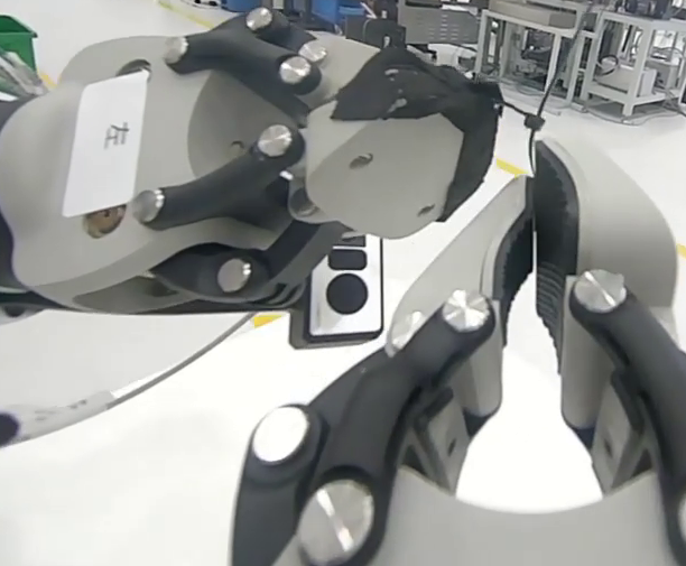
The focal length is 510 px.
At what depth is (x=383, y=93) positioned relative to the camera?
0.364 feet

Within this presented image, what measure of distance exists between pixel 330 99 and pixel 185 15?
5.341 m

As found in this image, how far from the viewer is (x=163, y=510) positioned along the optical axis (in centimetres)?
44.5

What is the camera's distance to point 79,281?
6.18 inches

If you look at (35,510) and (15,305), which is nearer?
(15,305)

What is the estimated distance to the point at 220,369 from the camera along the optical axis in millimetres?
546

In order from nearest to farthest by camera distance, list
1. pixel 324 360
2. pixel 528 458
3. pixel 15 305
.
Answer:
pixel 15 305, pixel 528 458, pixel 324 360

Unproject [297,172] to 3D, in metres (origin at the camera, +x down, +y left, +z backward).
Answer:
(-0.028, 0.010, -0.132)

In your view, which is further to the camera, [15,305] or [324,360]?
[324,360]

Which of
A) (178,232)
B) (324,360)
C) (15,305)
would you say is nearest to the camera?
(178,232)

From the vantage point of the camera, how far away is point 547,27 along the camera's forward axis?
327.2 centimetres

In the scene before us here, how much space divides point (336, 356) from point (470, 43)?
4190 millimetres

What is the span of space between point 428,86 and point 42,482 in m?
0.445

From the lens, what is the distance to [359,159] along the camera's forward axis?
0.409 feet

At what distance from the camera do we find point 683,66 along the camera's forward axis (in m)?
3.554

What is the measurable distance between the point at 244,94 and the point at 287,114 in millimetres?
15

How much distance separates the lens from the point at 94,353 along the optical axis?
60.56 inches

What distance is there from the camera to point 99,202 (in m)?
0.156

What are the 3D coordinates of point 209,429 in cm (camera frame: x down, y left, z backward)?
(10.8, 9.2, -49.5)

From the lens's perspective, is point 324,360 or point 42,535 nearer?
point 42,535

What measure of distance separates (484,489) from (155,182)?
0.368 metres

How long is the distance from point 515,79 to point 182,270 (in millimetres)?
4458

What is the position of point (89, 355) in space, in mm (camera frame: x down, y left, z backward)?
(138, 542, -1534)
